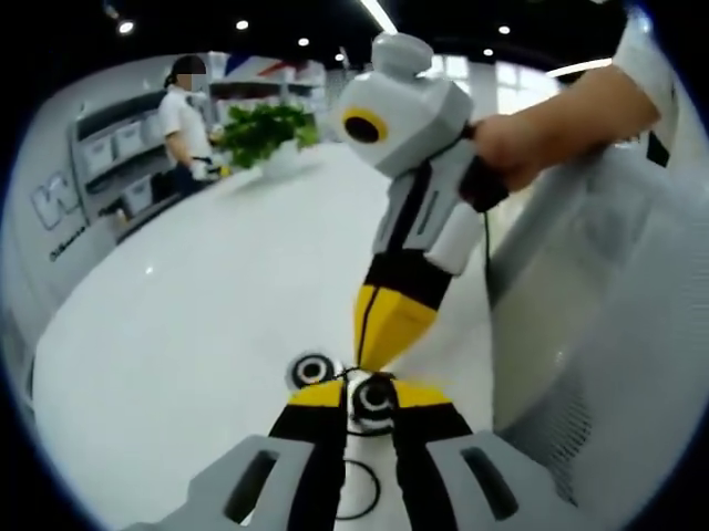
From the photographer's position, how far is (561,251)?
0.163 m

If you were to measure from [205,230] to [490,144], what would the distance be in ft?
1.849

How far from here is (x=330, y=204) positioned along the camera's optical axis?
463 millimetres

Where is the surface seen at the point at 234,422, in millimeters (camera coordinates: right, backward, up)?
(-98, -135, -115)

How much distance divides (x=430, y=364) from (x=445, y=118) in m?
0.167

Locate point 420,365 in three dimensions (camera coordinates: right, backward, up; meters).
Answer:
(0.045, -0.168, -0.072)

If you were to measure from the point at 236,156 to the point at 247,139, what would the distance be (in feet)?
0.268

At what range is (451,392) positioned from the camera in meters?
0.146

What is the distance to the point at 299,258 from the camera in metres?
0.308

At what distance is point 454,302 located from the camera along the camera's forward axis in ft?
0.711

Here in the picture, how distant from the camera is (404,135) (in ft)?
0.370

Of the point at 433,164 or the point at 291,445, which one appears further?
the point at 433,164

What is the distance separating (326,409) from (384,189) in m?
0.496

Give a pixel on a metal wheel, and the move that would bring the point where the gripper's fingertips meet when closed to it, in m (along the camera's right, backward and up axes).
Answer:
(373, 404), offset (0.004, -0.015, -0.024)

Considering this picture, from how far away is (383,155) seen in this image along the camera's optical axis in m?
0.135

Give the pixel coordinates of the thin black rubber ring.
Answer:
(358, 490)

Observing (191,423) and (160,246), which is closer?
(191,423)

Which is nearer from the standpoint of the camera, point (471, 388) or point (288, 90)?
point (471, 388)

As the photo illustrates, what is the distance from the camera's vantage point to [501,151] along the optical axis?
11.6 cm
